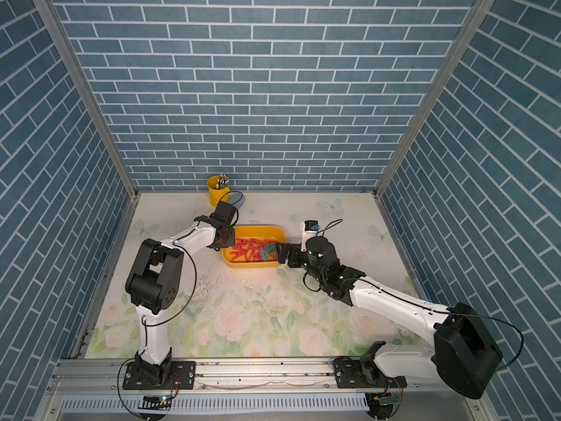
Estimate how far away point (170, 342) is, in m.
0.813
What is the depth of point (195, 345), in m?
0.809
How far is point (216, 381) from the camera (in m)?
0.744
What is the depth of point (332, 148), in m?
1.087
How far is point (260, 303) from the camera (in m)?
0.893
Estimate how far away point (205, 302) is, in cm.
89.7
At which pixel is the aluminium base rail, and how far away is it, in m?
(301, 388), 0.738 m
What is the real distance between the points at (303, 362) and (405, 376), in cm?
29.3
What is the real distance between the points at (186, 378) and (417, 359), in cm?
59.0
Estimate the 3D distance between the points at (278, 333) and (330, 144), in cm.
75.6
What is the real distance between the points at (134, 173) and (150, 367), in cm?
83.3
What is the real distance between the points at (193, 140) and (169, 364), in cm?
79.2
